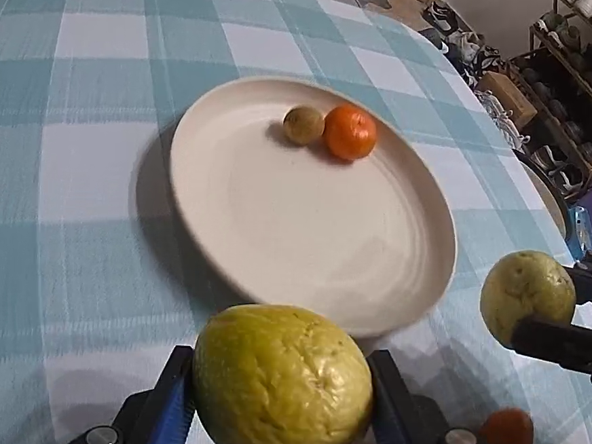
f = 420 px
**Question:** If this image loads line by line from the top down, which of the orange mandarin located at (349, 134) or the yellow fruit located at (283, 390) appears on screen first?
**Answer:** the orange mandarin

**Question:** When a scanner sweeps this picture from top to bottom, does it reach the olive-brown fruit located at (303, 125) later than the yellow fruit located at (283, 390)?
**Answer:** no

